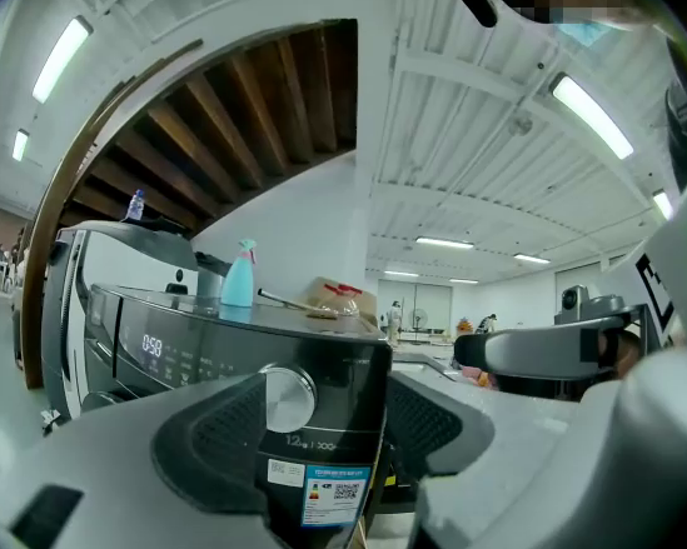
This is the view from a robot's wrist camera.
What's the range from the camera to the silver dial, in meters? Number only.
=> 0.15
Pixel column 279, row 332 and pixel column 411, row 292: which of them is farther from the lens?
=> pixel column 411, row 292
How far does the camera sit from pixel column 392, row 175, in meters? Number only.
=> 2.33
